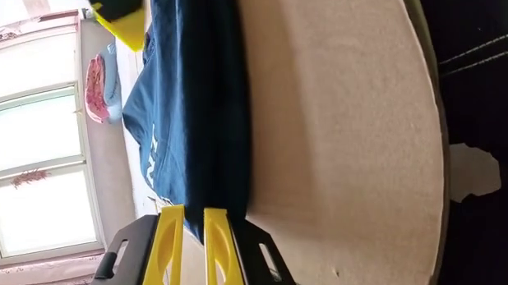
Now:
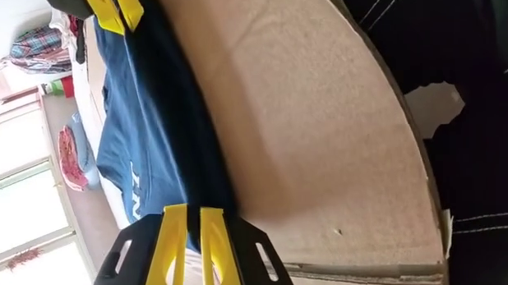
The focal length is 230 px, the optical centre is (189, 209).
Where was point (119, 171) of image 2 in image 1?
[143, 125]
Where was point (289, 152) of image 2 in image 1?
[320, 182]
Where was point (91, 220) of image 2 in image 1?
[104, 153]
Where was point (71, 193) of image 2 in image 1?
[90, 123]
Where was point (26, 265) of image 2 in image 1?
[32, 184]
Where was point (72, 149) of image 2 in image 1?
[100, 79]
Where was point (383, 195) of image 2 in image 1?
[389, 265]
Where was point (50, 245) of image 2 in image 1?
[58, 169]
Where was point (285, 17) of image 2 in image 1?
[368, 48]
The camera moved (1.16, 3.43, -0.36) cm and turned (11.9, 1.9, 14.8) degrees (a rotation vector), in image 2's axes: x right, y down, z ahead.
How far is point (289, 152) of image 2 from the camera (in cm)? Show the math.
Same point in image 1: (320, 182)
Lens distortion: too large to triangulate
Estimated depth ≈ 17.4 cm
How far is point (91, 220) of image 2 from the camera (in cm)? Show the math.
Same point in image 1: (104, 153)
Lens distortion: small
With the camera's turn undone = (104, 153) rotated by (-11.9, -1.9, -14.8) degrees = (92, 225)
Shift in y = 225 - 220 = 5 px, too small to triangulate
Estimated depth ≈ 304.5 cm
